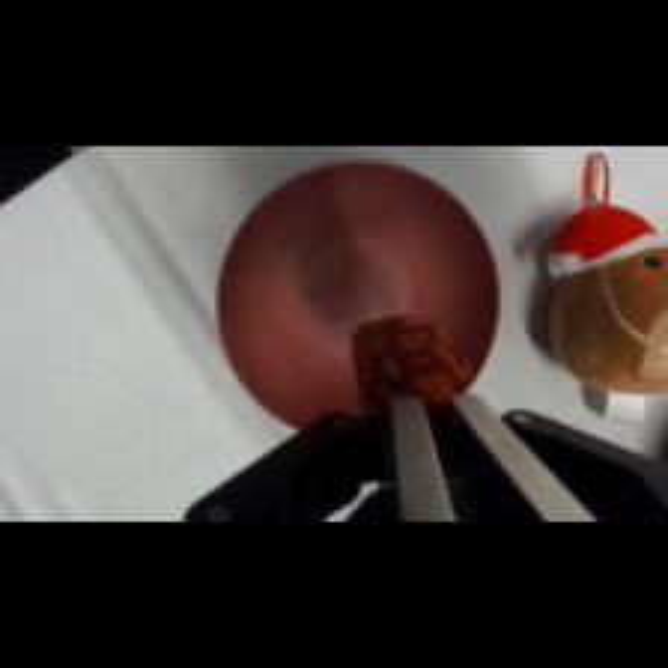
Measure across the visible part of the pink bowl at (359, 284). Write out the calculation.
True size ≈ 17.1 cm
Edges: (217, 327), (485, 243)
Size in the image = sqrt((485 - 217)^2 + (327 - 243)^2) = 281 px
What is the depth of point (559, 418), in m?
0.307
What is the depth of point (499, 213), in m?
0.266
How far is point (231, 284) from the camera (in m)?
0.227
